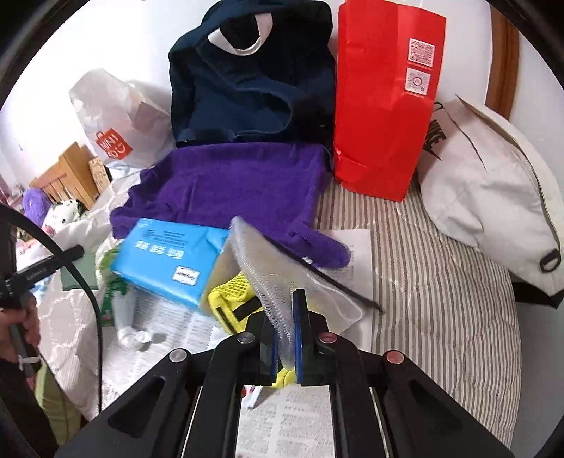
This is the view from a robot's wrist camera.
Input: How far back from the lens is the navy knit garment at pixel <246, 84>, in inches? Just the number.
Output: 11.7
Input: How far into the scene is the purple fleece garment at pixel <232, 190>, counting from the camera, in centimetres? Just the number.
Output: 33.5
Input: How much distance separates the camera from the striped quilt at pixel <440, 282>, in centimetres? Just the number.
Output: 21.2
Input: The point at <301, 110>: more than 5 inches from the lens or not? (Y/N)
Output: Y
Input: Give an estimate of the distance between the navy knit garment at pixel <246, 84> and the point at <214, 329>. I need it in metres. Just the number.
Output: 0.375
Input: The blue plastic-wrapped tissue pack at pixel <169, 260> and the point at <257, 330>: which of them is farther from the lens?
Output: blue plastic-wrapped tissue pack at pixel <169, 260>
